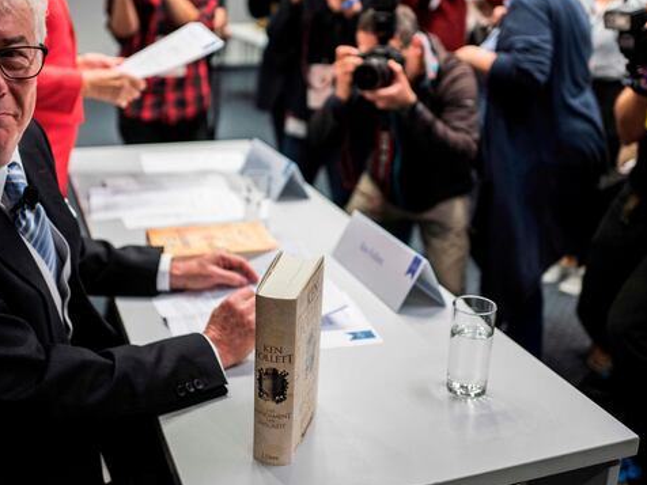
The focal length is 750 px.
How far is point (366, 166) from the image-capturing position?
242 cm

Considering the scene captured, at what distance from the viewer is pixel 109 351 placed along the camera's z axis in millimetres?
1113

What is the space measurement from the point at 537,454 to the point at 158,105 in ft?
7.81

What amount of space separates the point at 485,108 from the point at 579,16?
377mm

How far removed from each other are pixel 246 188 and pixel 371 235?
62 centimetres

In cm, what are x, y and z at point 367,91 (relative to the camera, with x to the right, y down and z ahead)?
(12, -40, 199)

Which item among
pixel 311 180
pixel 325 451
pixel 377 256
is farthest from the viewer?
pixel 311 180

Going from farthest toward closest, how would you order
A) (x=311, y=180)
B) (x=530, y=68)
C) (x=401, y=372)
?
(x=311, y=180)
(x=530, y=68)
(x=401, y=372)

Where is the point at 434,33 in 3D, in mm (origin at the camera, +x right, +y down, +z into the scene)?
(446, -844, 3015)

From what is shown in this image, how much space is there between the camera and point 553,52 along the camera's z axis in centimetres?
217

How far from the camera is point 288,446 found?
39.2 inches

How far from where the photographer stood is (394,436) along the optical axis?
1.09m

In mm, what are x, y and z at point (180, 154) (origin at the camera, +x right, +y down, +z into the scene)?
(-475, -292, 2470)

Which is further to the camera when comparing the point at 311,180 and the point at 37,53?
the point at 311,180

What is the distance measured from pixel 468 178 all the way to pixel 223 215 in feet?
2.61

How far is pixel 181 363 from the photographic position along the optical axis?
112cm

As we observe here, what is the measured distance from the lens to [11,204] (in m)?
1.11

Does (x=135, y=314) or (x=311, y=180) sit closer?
(x=135, y=314)

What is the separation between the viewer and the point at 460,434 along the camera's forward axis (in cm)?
111

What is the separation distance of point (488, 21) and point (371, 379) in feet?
7.75

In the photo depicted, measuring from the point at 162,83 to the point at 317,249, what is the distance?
1.62 meters

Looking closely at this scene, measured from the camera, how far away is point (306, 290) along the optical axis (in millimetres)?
941

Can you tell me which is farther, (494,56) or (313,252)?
(494,56)
